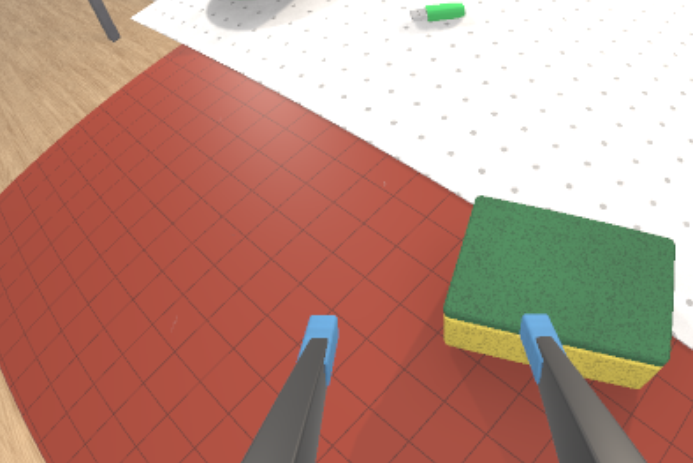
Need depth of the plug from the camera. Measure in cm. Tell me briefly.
Its depth is about 35.4 cm.

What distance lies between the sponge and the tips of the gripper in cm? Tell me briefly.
Distance is 6.4 cm.

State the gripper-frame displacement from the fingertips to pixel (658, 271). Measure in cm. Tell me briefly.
Roughly 10.0 cm right, 0.9 cm up and 2.7 cm forward.

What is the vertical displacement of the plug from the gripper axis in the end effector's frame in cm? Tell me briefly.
I'd say 11.8 cm up.

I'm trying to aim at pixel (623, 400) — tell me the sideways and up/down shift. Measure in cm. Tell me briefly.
Slide 9.0 cm right and 4.7 cm down.

